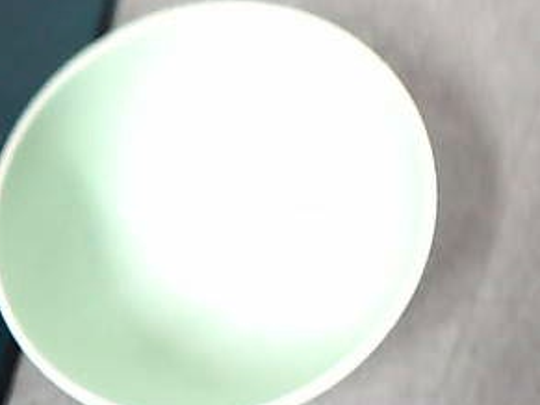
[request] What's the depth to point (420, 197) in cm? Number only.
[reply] 24.1
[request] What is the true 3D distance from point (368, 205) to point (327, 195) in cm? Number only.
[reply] 1.9
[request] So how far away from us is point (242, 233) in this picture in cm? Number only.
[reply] 30.6
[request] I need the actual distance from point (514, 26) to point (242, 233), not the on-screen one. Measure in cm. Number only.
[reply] 12.7
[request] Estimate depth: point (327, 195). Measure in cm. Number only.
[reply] 30.5
